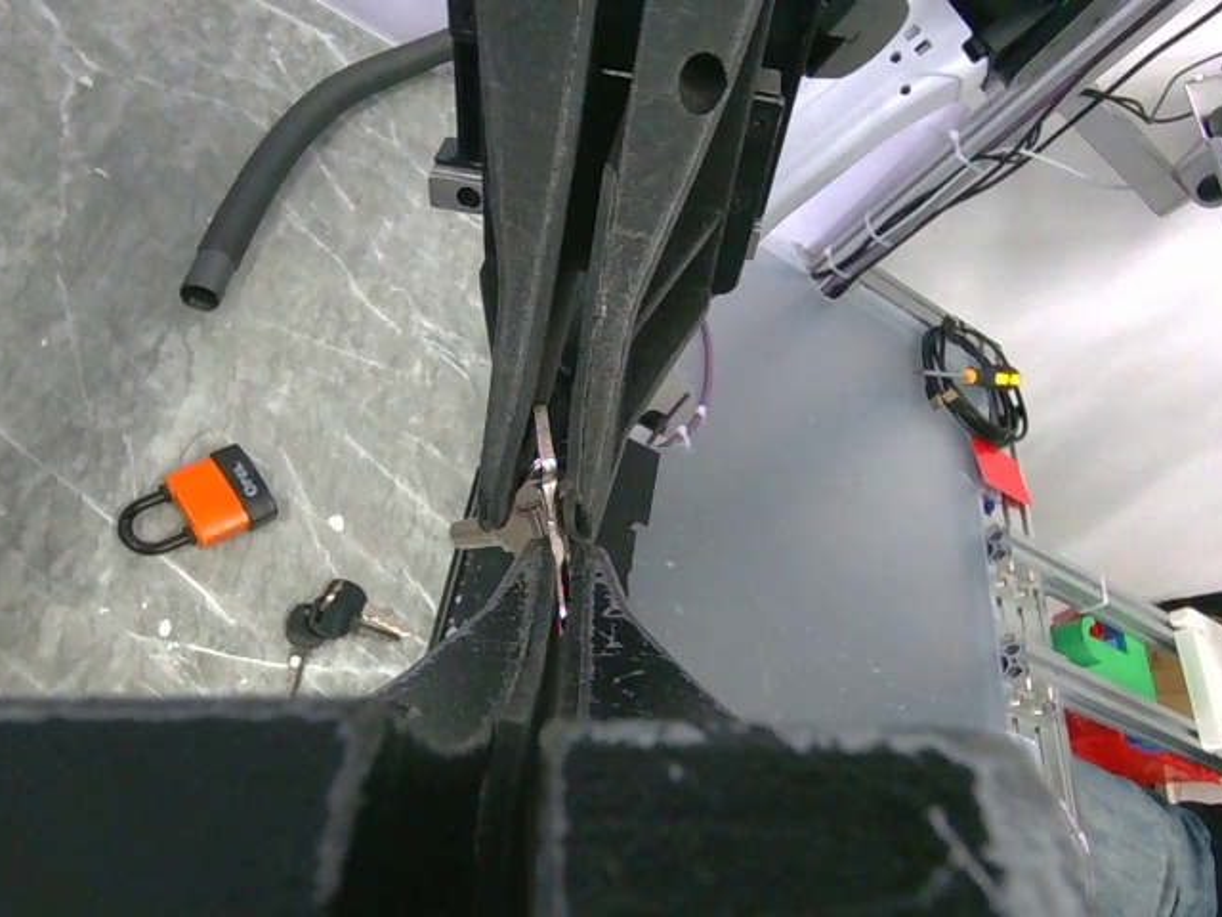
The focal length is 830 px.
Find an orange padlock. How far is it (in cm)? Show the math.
Location: (216, 488)
Edges: (175, 473), (210, 545)
Apparent span = √((210 − 175)² + (545 − 473)²) = 80 px
Actual span ≈ 4.2 cm
Depth = focal length × actual span ÷ apparent span = 830 × 4.2 ÷ 80 = 43.6 cm
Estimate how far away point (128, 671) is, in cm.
39.5
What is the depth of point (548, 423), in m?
0.143
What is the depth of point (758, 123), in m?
0.166
